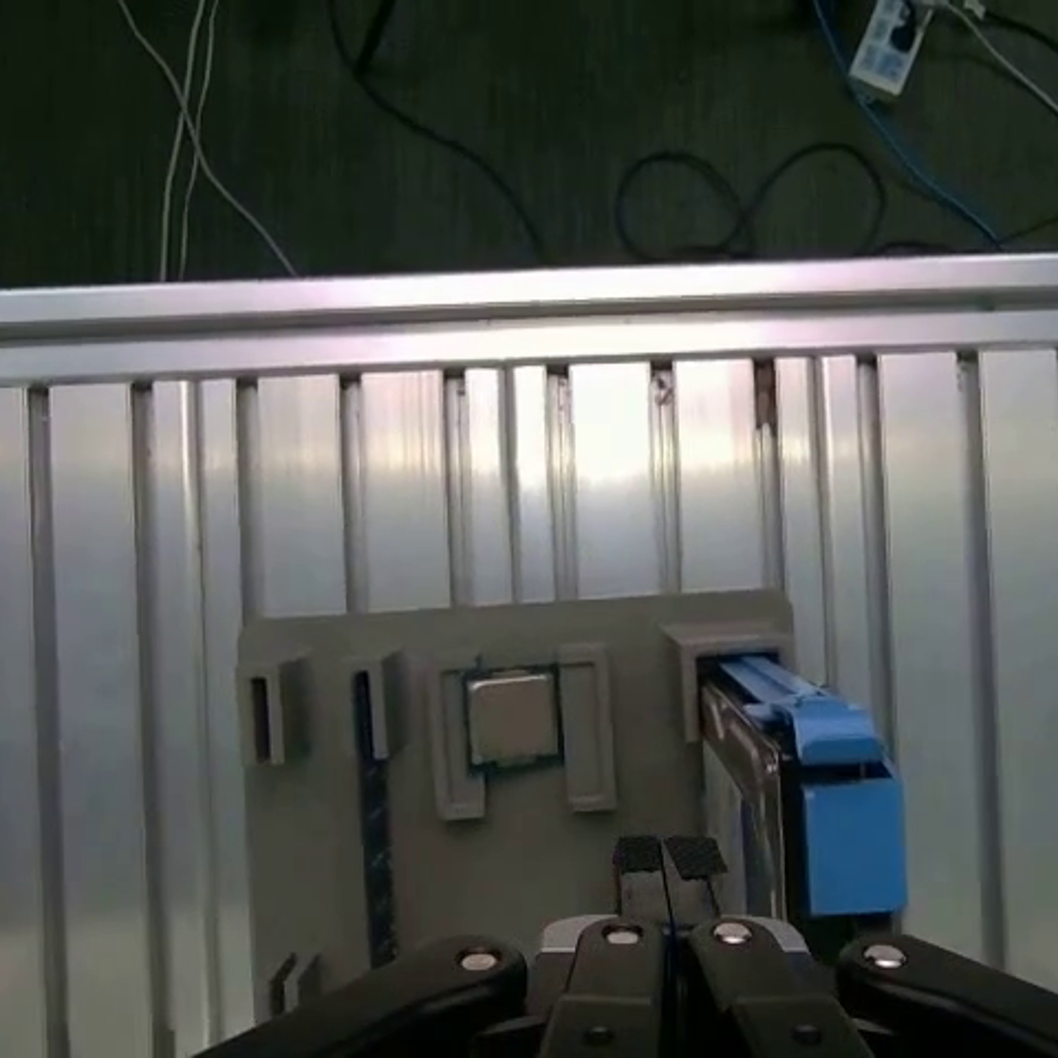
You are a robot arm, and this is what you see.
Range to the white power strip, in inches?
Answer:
46.6 inches
